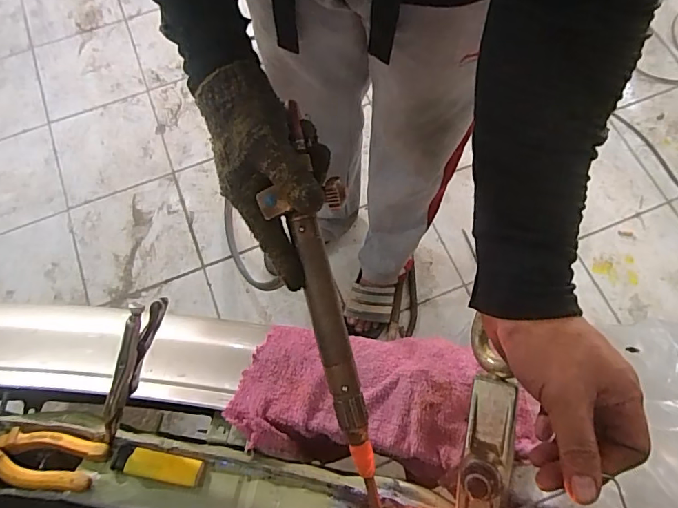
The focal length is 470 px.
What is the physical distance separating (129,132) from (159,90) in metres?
0.172

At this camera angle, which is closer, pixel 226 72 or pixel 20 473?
pixel 226 72

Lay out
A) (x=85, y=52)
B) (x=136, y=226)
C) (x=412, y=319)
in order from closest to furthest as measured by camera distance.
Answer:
1. (x=412, y=319)
2. (x=136, y=226)
3. (x=85, y=52)

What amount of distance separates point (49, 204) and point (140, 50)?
585mm

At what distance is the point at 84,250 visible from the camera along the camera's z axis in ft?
4.349

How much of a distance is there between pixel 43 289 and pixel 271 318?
64.8 centimetres

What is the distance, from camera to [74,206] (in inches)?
54.05

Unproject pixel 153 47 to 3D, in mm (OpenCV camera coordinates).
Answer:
(-610, -680, 1541)

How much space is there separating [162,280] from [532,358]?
1.139 meters

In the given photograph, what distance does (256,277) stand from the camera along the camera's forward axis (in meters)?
1.228

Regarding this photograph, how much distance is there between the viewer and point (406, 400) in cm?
47.8

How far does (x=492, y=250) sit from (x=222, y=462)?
1.033 feet

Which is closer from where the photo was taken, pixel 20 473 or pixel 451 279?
pixel 20 473

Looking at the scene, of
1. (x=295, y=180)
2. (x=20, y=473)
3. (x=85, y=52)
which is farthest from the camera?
(x=85, y=52)

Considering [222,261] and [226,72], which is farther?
[222,261]

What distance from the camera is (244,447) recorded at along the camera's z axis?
1.496ft

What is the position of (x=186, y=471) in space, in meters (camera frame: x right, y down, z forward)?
(-0.141, 0.202, 0.433)

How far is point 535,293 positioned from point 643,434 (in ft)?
0.375

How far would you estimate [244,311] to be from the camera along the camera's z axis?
1.217 m

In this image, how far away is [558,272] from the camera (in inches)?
12.16

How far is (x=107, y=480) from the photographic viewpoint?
0.431 metres

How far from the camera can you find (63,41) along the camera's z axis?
160.2 cm

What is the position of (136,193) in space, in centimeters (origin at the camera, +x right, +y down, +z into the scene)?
(-58.6, -17.7, 135.5)
